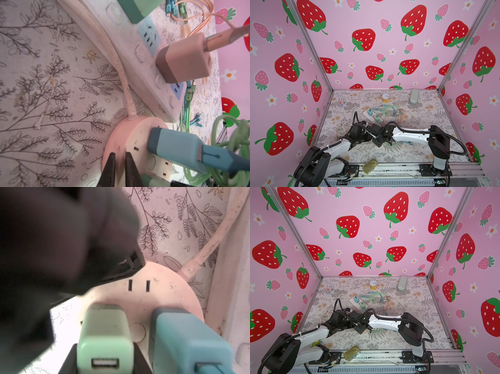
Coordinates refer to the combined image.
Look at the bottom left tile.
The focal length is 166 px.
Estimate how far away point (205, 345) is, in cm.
7.5
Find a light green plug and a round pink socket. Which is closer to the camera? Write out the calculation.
Light green plug: pixel (104, 327), depth ≈ 8.3 cm
Round pink socket: pixel (160, 281), depth ≈ 11.8 cm
Depths: 8.3 < 11.8
Closer to the camera: light green plug
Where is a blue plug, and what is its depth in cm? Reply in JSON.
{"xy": [185, 345], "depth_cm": 7.7}
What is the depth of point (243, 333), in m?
0.119
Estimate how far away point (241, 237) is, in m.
0.118
